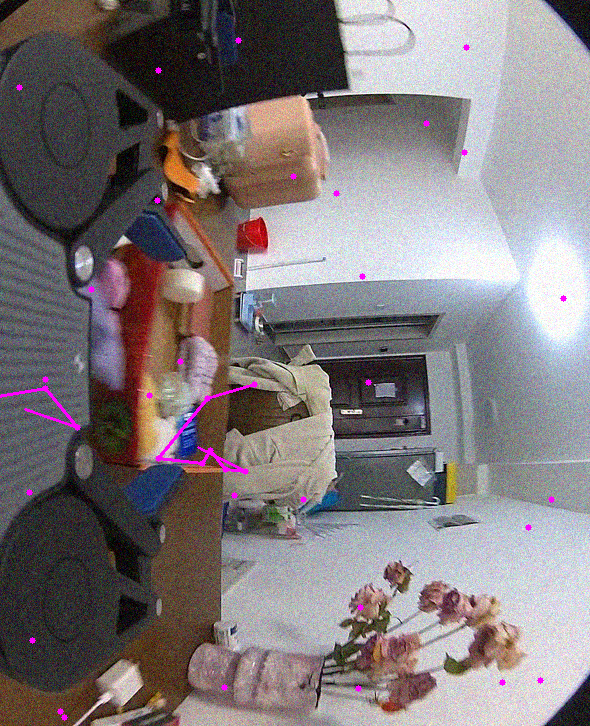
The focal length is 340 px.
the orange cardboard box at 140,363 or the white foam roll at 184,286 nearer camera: The orange cardboard box
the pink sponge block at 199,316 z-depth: 53.3cm
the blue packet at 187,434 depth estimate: 48.6cm
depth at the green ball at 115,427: 31.3cm
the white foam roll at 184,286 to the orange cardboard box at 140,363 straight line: 17.3cm
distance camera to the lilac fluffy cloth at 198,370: 50.8cm
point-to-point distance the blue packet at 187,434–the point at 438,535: 182.7cm
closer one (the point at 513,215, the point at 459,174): The point at 513,215
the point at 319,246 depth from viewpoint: 296.2cm
